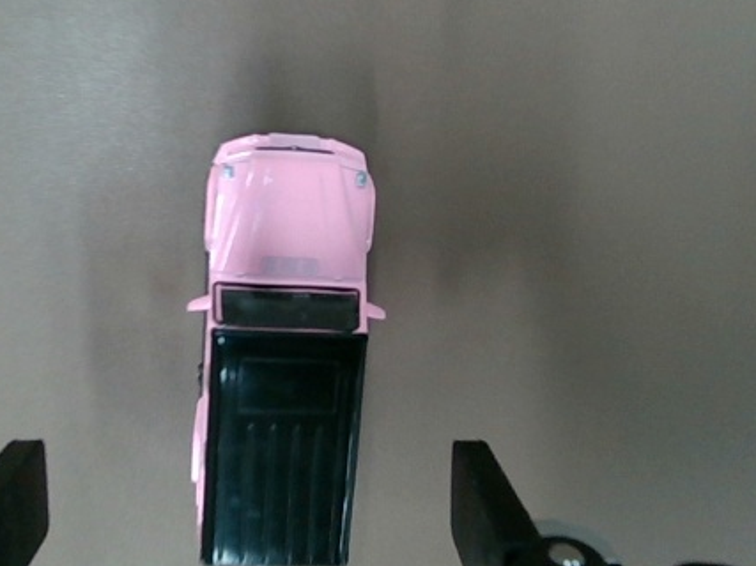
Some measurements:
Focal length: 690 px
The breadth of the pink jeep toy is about 4.2 cm.
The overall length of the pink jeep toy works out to 12.0 cm.
